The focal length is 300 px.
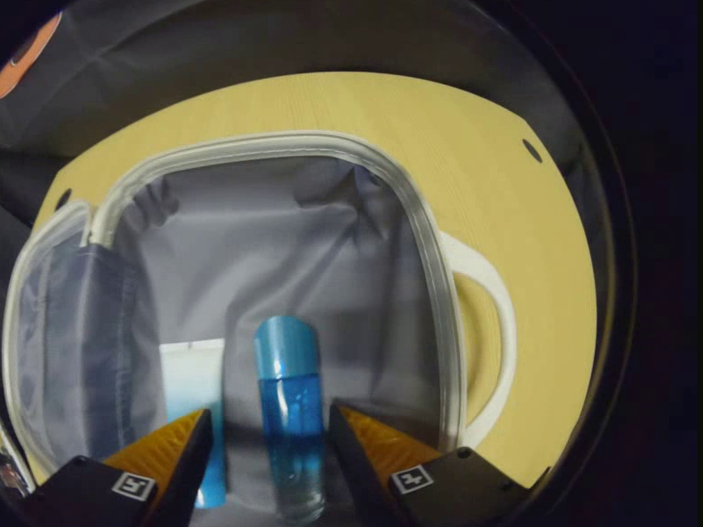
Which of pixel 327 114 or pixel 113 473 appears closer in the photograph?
pixel 113 473

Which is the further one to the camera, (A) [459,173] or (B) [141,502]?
(A) [459,173]

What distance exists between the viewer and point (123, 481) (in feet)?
0.13

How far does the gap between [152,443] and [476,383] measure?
0.727 ft

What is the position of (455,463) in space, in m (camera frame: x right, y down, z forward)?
(0.039, 0.067, 0.068)

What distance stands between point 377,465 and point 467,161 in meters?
0.32

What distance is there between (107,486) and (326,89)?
457mm

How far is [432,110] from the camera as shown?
33.9cm

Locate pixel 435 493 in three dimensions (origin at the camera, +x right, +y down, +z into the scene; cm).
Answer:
(3.0, 6.6, 5.4)

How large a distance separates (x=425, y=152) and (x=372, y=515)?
0.34 metres

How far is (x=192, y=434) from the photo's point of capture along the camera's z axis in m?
0.09

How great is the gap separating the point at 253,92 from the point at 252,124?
95 millimetres

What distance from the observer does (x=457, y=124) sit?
32.8cm

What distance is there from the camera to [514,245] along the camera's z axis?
0.25 metres

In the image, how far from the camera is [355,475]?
3.07 inches

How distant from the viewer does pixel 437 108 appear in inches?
13.48

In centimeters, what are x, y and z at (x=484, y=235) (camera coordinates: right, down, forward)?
(12.7, -3.3, 25.7)

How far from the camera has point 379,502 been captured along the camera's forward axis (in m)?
0.06

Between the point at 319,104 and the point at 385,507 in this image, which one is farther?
the point at 319,104

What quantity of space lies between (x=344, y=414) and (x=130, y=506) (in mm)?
104

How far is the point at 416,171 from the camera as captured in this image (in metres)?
0.28
